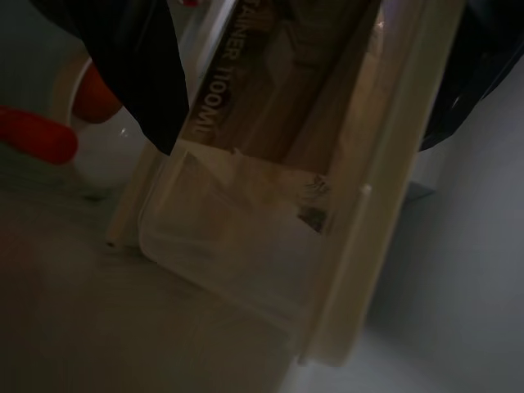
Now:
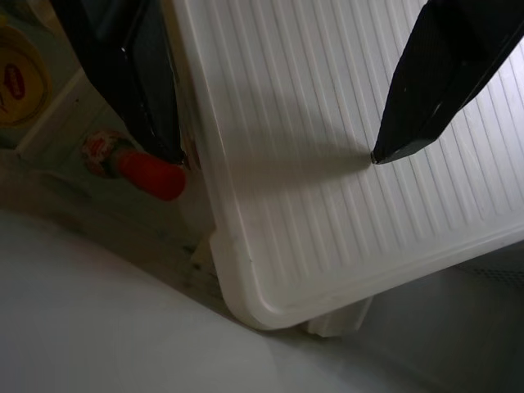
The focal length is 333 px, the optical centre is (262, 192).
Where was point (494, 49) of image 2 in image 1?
on the gripper
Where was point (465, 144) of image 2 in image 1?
out of view
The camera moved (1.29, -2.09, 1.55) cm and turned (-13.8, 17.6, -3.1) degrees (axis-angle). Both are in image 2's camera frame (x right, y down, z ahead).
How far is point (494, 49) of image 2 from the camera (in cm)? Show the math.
Match in image 1: it moves with the camera, so can't triangulate
Depth: about 6.1 cm
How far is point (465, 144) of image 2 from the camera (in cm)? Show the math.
Match in image 1: out of view, so can't triangulate
Depth: about 11.3 cm
